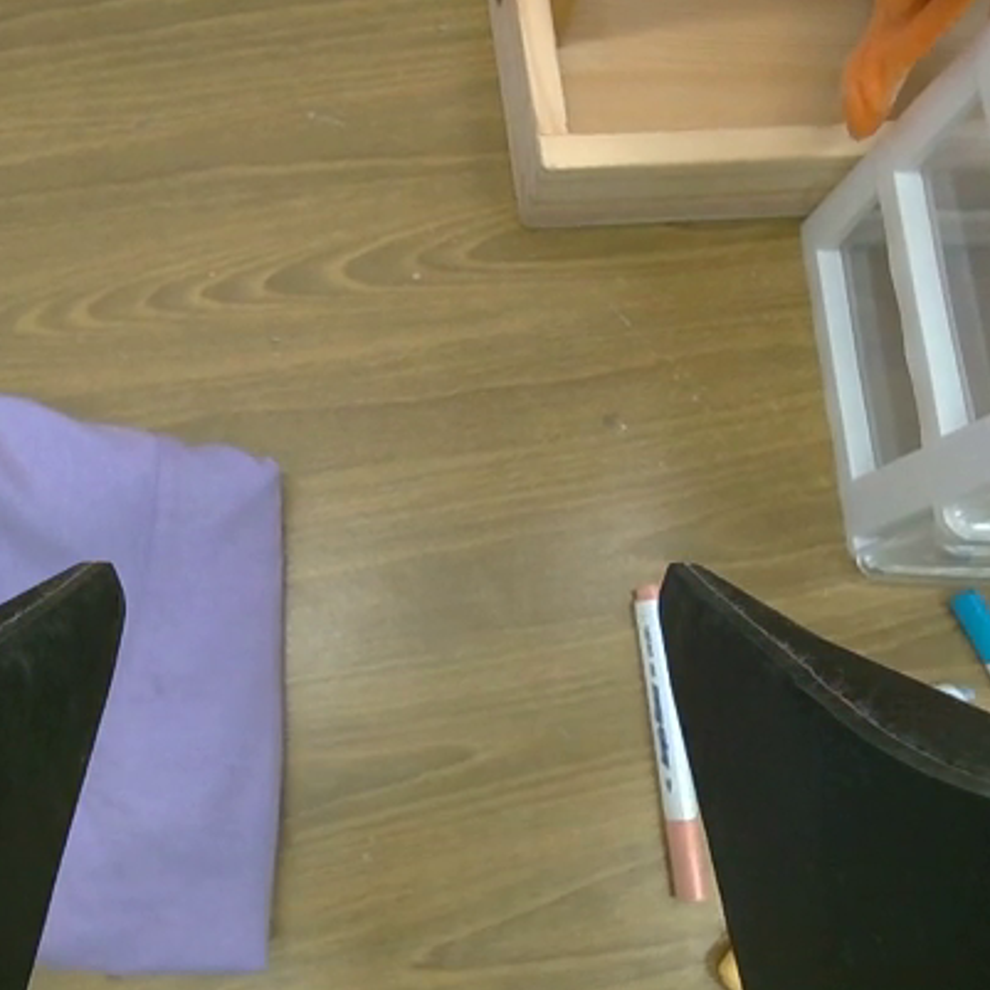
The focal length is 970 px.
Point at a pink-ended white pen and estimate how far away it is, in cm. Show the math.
Location: (687, 865)
Endpoints: (649, 586), (693, 899)
Size in pixels = sqrt((693 - 649)**2 + (899 - 586)**2) = 316 px
True size ~ 12.1 cm
Depth = focal length * true size / size in pixels = 970 * 12.1 / 316 = 37.1 cm
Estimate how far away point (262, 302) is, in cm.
42.7
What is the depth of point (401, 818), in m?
0.376
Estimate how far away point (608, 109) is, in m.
0.460
